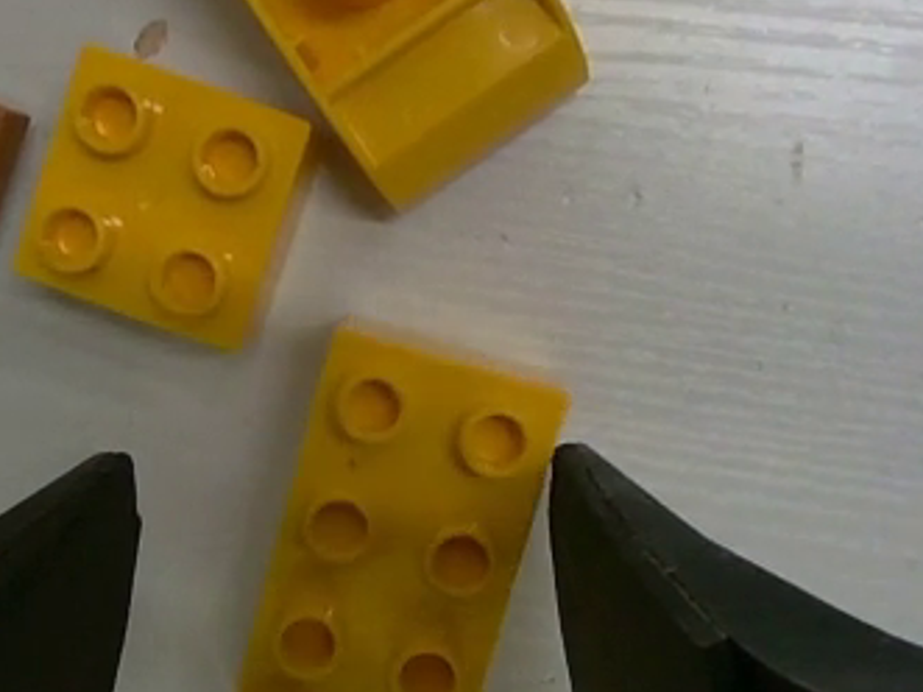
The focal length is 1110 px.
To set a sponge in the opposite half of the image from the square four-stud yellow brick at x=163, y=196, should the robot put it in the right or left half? right
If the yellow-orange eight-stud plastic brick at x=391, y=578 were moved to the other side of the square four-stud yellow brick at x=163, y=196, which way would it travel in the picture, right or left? left
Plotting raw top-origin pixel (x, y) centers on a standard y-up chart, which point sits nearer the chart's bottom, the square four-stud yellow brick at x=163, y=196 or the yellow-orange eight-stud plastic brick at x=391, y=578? the square four-stud yellow brick
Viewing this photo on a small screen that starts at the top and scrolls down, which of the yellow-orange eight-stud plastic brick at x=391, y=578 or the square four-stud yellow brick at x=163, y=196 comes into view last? the yellow-orange eight-stud plastic brick
